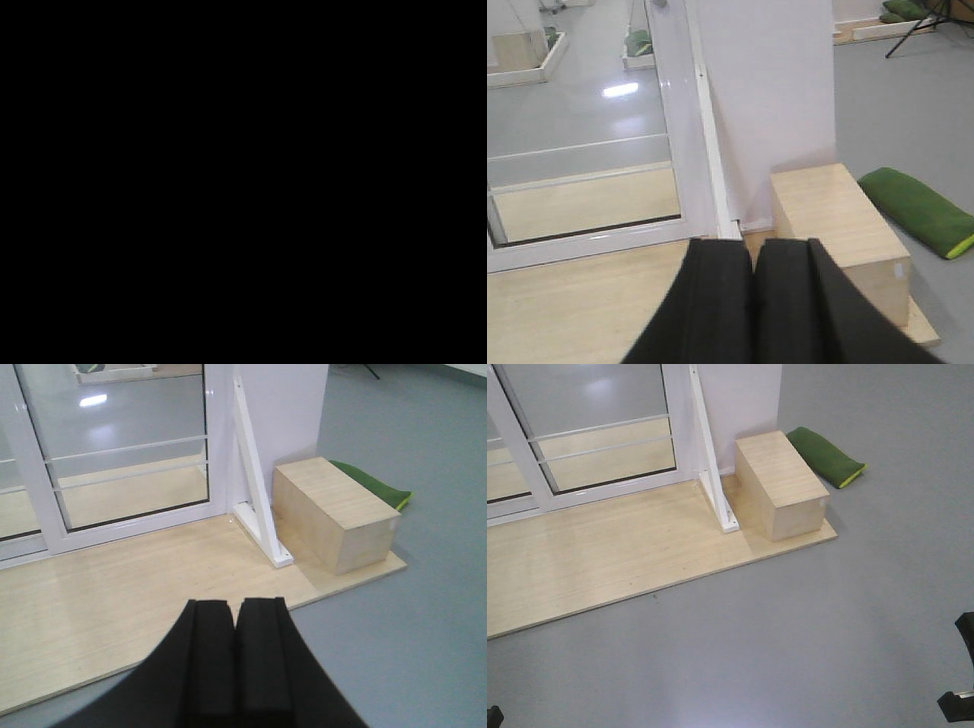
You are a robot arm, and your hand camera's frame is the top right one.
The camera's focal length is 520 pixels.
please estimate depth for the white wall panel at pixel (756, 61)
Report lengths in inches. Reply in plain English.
The camera is separated from the white wall panel at pixel (756, 61) by 58.4 inches.
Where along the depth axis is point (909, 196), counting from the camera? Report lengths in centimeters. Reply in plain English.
From where the picture was taken, point (909, 196) is about 172.2 centimeters away.
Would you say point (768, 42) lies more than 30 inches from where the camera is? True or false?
true
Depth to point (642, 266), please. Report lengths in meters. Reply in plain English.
From the lens, point (642, 266) is about 1.622 meters away.
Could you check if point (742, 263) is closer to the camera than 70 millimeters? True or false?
false
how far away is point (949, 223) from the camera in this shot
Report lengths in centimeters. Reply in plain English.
Looking through the camera, point (949, 223) is about 158.1 centimeters away.
